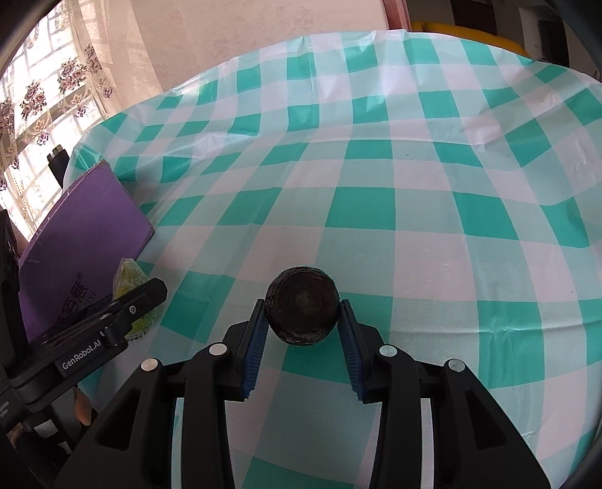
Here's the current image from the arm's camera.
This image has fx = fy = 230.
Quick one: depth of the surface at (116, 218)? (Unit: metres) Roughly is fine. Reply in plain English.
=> The distance between the lens and the surface at (116, 218) is 0.20 m.
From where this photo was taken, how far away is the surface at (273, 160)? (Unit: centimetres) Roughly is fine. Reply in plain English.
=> Looking through the camera, the surface at (273, 160) is about 29 cm away.
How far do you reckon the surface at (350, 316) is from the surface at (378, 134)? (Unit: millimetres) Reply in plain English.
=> Measured point to point, the surface at (350, 316) and the surface at (378, 134) are 274 mm apart.
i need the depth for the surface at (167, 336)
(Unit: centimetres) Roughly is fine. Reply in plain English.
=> The surface at (167, 336) sits 15 cm from the camera.
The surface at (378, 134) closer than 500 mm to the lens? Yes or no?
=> yes
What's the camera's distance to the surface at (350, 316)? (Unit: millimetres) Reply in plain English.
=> Seen from the camera, the surface at (350, 316) lies at a depth of 100 mm.
